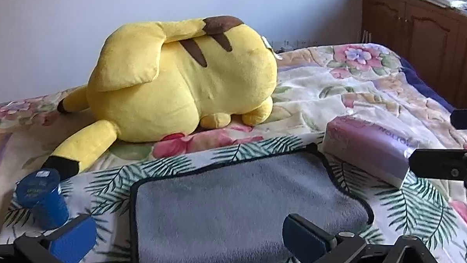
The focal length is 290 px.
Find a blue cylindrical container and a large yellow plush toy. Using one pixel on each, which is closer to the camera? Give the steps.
Blue cylindrical container: at (42, 197), depth ≈ 32.8 cm
Large yellow plush toy: at (184, 82), depth ≈ 52.4 cm
Comparison: 32.8 < 52.4
Answer: blue cylindrical container
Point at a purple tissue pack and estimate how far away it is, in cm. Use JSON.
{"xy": [372, 148], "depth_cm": 37.3}
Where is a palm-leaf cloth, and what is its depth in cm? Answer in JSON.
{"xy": [422, 210], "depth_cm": 31.4}
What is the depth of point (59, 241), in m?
0.10
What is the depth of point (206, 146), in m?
0.52
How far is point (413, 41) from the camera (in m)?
1.10
